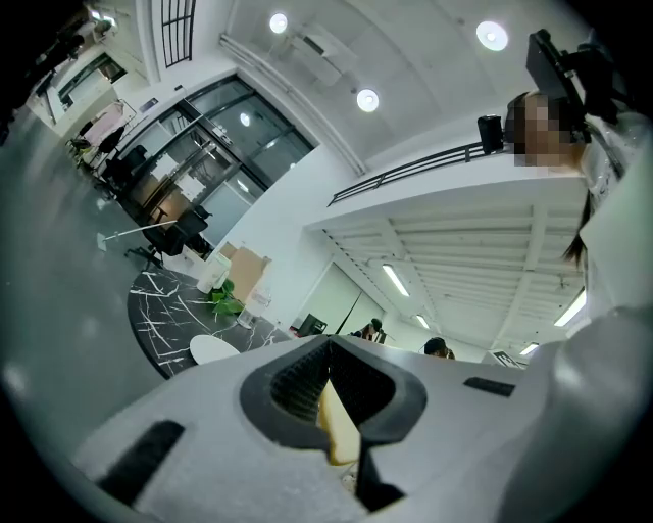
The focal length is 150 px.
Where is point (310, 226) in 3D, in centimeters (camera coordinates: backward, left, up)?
(-355.7, 40.8, 81.5)

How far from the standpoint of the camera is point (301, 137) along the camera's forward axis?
378.4 cm

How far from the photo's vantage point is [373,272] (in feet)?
14.07

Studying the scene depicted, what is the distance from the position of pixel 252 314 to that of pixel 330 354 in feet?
2.02

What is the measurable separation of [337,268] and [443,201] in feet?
11.09

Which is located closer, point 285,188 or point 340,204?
point 340,204

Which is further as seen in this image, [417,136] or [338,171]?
[338,171]

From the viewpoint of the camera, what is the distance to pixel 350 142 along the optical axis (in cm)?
378.2

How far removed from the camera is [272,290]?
337.9 centimetres

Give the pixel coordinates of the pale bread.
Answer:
(337, 428)

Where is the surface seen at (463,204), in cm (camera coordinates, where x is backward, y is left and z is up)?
(-113.2, -128.0, 53.0)

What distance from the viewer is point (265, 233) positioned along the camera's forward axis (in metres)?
3.24

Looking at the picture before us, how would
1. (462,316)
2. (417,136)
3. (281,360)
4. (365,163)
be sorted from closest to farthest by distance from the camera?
(281,360)
(417,136)
(462,316)
(365,163)

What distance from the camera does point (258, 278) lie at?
3111 mm

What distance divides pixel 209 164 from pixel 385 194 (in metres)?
3.74

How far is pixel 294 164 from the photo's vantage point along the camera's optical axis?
3744 millimetres

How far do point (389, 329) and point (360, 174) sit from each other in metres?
5.80

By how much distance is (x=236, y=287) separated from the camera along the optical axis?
9.307ft
